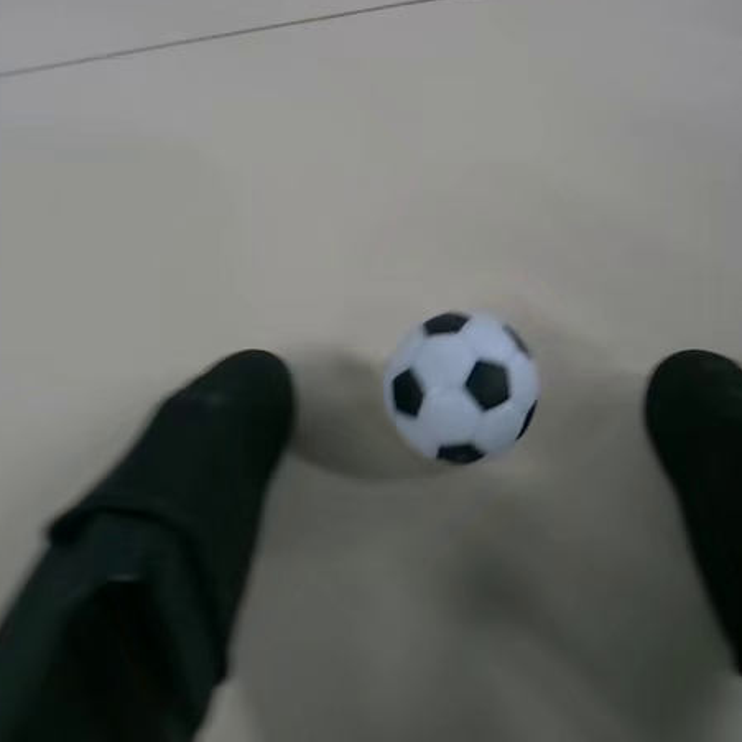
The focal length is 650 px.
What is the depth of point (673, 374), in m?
0.093
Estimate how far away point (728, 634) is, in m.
0.073
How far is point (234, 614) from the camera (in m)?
0.072
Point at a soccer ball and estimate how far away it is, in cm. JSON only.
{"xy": [461, 389], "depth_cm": 8.7}
